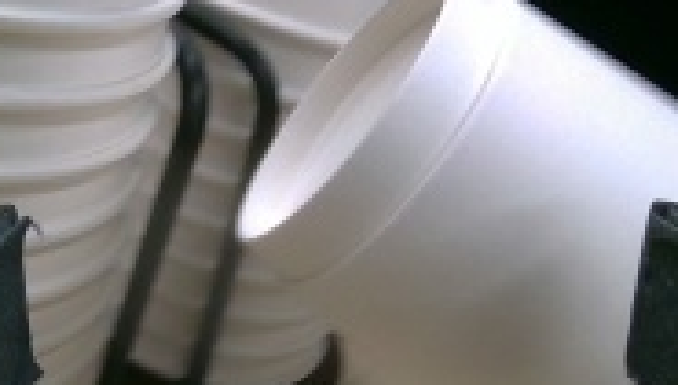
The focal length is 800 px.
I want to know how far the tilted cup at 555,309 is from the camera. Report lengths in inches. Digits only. 5.2
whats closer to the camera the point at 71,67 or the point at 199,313 point at 71,67
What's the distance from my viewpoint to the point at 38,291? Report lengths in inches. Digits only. 6.1
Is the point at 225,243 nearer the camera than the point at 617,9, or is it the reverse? point at 225,243
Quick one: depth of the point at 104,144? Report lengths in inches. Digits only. 6.0
